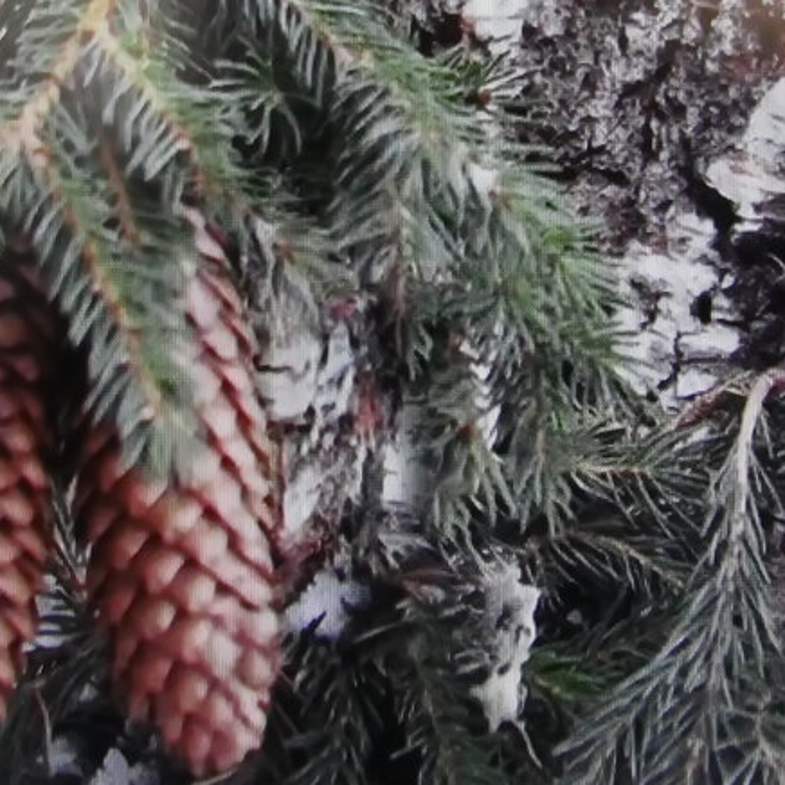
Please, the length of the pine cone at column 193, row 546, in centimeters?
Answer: 9.3 cm
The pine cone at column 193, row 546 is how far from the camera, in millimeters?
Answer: 399 mm
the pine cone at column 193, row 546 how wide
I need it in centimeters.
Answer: 3.3 cm
